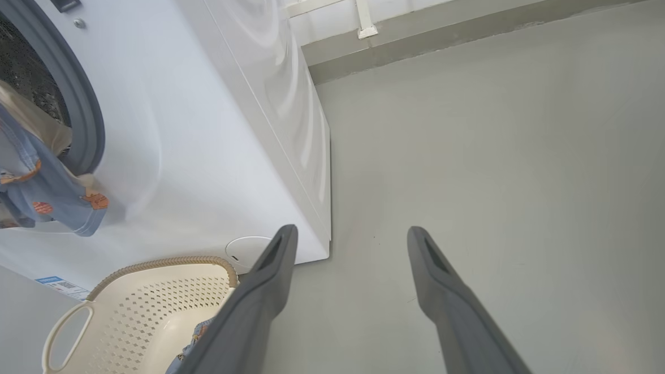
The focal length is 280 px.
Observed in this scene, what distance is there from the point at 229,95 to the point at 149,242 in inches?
11.84

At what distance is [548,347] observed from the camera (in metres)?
0.318

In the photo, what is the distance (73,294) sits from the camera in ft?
1.858

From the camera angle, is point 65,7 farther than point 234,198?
No

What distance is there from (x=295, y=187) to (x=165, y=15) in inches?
9.15

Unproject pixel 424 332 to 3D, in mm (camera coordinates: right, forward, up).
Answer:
(125, 375, -198)

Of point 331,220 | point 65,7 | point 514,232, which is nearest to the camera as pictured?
point 65,7

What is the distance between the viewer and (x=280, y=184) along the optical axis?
355 millimetres

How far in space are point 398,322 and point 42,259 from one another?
597 mm

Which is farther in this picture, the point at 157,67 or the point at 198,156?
the point at 198,156

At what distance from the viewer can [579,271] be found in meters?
0.361

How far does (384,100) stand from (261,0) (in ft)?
1.571

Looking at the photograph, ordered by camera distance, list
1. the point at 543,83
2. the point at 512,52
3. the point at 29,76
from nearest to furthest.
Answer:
the point at 29,76
the point at 543,83
the point at 512,52

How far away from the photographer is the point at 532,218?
434 mm

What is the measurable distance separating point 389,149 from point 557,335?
0.450 m

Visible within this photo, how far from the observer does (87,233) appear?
35.6 cm

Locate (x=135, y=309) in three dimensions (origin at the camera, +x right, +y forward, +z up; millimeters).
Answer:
(-338, 487, -210)

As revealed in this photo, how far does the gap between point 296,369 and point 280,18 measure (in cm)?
55.7

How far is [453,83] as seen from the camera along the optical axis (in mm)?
765

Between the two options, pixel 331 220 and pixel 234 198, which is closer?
pixel 234 198

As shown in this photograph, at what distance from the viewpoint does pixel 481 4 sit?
35.93 inches

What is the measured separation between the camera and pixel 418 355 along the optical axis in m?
0.359

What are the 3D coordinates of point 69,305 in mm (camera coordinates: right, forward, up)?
(-596, 633, -268)
